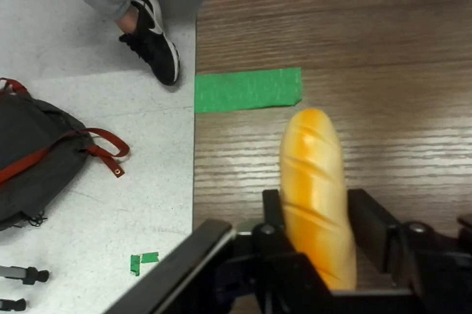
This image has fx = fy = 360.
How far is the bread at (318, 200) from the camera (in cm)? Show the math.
True size ≈ 2.8 cm
Endpoints: (282, 206), (347, 197)
Size in pixels = √((347 − 282)² + (206 − 197)²) = 66 px
Depth = focal length × true size / size in pixels = 360 × 2.8 / 66 = 15.3 cm
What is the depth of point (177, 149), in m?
0.97
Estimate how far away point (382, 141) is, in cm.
19.1
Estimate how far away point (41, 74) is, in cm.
106.8
